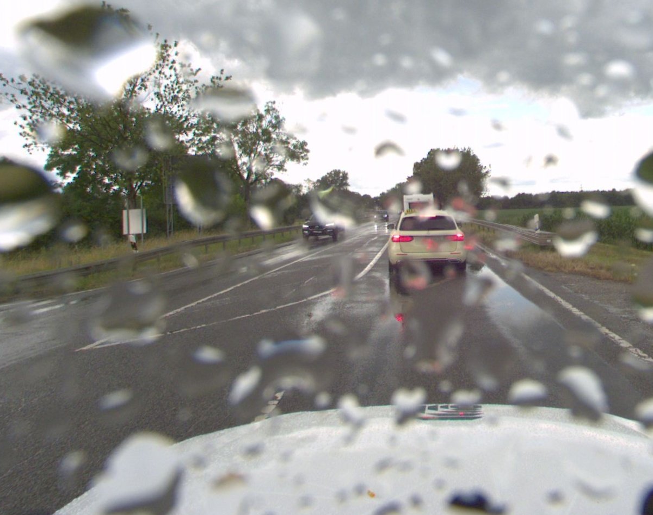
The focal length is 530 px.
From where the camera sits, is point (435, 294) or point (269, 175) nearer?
point (435, 294)

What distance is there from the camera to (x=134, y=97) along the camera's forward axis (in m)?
30.3

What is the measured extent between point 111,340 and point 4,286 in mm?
7509

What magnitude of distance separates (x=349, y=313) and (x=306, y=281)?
4.16 m

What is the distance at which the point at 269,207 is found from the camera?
3025 inches

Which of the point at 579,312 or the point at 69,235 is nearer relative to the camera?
the point at 579,312

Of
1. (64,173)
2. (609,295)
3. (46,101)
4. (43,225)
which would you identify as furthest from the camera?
(64,173)

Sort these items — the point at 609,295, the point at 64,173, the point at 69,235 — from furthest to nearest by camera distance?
1. the point at 64,173
2. the point at 69,235
3. the point at 609,295

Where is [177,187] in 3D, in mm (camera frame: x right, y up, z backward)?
(-8098, 4067, -32046)

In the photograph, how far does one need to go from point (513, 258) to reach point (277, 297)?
7.65 m

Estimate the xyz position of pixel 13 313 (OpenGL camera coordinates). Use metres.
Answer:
(-5.41, -0.90, -10.91)

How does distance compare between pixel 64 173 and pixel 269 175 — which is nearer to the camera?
pixel 269 175

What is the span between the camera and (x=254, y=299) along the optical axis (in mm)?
9939

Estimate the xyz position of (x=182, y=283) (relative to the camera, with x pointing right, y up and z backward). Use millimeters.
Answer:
(-3161, -542, -13170)

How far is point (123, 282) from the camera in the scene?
14.9 metres

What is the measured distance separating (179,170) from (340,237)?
9217mm

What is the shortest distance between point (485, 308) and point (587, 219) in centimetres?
2759

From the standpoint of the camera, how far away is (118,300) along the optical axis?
1087 cm

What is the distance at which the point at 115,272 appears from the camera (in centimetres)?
1743

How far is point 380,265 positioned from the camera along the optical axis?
1402 cm

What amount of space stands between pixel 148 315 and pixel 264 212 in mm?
67534

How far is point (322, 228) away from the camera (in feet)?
101

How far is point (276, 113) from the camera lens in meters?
45.9
